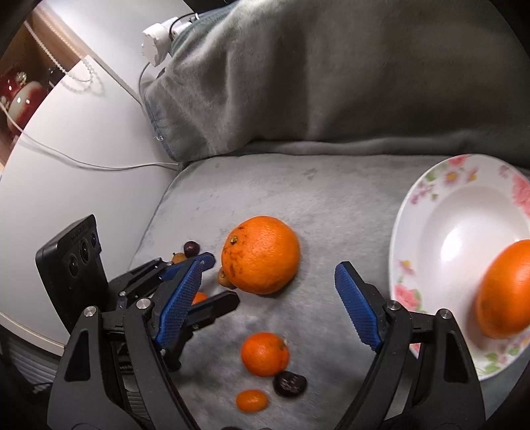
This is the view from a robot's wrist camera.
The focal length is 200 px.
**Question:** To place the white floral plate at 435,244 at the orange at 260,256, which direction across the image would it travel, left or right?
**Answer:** left

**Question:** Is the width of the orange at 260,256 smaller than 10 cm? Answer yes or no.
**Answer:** yes

